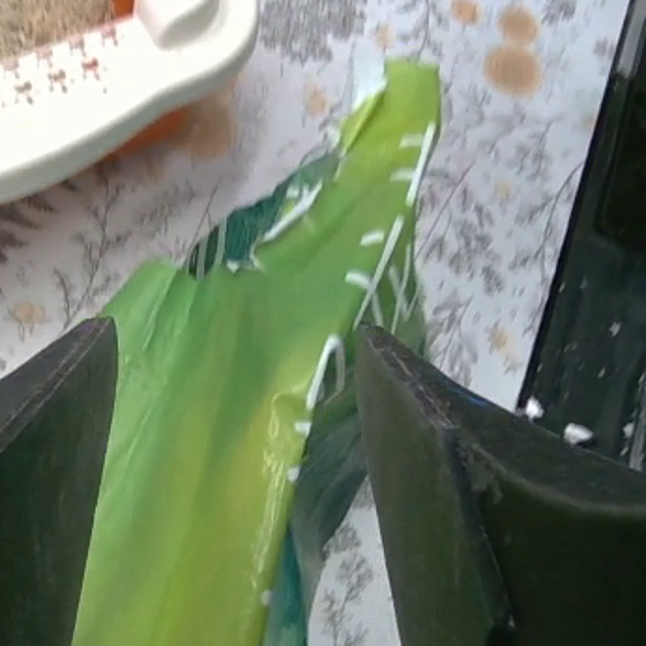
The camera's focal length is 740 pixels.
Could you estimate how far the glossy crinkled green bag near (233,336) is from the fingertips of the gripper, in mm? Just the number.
66
